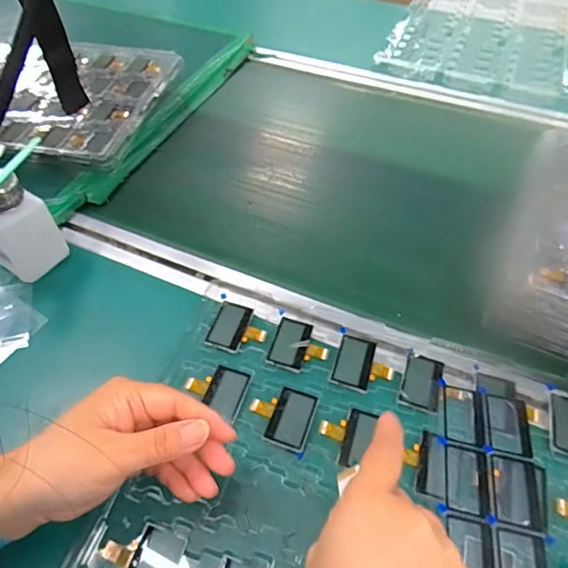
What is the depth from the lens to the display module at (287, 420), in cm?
35.4
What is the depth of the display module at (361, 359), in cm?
38.1
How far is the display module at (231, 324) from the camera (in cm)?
40.5
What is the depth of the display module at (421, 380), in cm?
37.0
